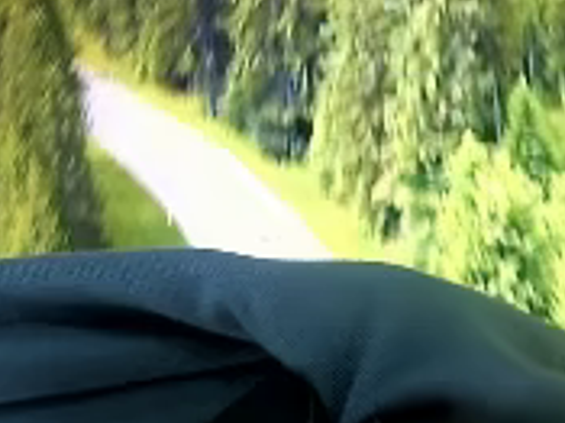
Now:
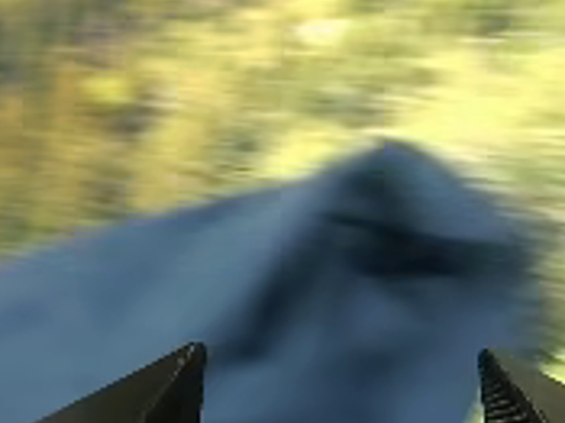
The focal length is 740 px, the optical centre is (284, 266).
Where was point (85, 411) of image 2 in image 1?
on the gripper
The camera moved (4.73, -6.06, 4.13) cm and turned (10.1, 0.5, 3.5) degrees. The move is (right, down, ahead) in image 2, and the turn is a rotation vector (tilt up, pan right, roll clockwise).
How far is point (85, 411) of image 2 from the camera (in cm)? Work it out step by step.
In image 1: it moves with the camera, so can't triangulate
Estimated depth ≈ 13.1 cm
